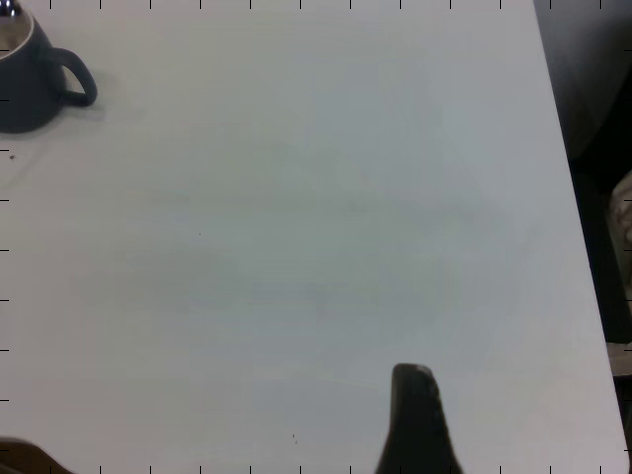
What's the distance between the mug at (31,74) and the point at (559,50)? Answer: approx. 30.3 inches
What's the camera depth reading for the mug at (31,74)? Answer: approx. 19.9 inches
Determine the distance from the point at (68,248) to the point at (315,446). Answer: approx. 10.2 inches
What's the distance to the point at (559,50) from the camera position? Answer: approx. 36.9 inches
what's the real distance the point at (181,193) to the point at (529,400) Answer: approx. 13.3 inches
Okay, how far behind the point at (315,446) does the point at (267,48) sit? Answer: approx. 7.4 inches
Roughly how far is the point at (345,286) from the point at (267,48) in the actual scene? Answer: approx. 11.1 inches
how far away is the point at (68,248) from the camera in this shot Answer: approx. 19.9 inches
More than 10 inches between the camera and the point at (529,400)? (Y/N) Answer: Y
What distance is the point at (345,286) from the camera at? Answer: approx. 19.9 inches
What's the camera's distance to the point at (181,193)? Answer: approx. 21.2 inches
